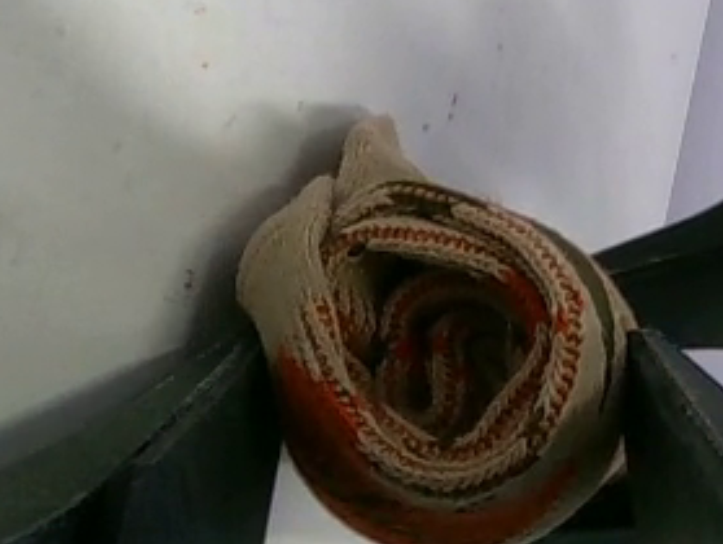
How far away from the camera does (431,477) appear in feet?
0.409

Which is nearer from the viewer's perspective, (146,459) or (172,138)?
(146,459)

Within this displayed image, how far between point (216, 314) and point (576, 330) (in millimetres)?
54

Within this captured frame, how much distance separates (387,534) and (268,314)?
0.033 metres

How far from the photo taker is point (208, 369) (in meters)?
0.125

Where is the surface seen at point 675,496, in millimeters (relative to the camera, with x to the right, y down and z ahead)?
(33, 24, 105)

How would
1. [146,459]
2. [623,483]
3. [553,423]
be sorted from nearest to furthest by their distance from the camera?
[146,459], [553,423], [623,483]

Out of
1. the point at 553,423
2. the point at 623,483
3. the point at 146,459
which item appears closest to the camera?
the point at 146,459

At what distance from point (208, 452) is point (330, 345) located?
0.080 feet

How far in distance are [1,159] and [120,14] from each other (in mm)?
23

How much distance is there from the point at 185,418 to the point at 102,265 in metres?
0.026

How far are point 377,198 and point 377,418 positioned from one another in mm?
31

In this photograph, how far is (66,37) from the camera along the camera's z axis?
11.1cm

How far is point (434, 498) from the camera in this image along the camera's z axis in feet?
0.414

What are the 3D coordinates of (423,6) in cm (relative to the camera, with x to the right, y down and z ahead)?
(1.3, -5.3, 20.0)

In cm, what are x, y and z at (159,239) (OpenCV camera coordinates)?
(-2.6, -0.4, 13.5)

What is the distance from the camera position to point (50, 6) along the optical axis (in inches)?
4.26

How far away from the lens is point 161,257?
13.6 cm

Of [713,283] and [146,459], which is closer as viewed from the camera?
[146,459]

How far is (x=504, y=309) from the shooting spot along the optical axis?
138 mm

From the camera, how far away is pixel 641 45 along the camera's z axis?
0.438 metres

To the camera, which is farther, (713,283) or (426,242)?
(713,283)

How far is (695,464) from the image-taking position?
94 millimetres
